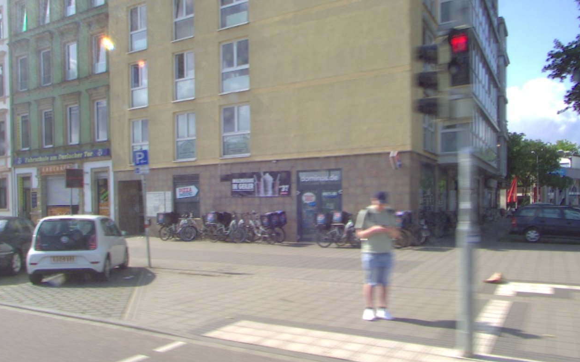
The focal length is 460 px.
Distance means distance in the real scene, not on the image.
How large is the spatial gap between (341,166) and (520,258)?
7046 mm

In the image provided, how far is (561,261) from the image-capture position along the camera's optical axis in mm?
12020

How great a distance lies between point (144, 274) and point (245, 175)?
28.6 ft

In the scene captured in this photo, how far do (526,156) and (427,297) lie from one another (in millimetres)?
65193

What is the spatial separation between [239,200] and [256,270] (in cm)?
817

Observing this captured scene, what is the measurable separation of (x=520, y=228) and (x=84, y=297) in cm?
1694

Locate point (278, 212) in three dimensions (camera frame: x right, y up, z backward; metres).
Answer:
(-0.49, -1.27, -18.80)

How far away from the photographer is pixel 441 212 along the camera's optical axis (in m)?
22.9

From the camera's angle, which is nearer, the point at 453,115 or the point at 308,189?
the point at 308,189

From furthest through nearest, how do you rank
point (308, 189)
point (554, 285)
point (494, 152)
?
point (494, 152) → point (308, 189) → point (554, 285)

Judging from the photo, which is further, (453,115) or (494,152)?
(494,152)

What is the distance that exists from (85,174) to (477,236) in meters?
20.9

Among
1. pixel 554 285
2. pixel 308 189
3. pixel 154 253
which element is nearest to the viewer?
pixel 554 285

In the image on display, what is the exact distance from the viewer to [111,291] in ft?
28.9

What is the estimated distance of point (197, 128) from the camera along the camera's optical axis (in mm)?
20930

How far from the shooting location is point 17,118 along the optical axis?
28820mm

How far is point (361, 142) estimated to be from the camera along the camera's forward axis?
17.0 meters

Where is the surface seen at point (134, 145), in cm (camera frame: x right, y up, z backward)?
(-790, 172, -2318)

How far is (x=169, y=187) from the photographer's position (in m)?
22.2

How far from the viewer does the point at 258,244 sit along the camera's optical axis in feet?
58.8

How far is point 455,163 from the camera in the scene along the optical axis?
1975cm

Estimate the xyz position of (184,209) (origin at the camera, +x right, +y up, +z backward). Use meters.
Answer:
(-5.01, -1.30, -21.48)

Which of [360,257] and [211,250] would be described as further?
[211,250]
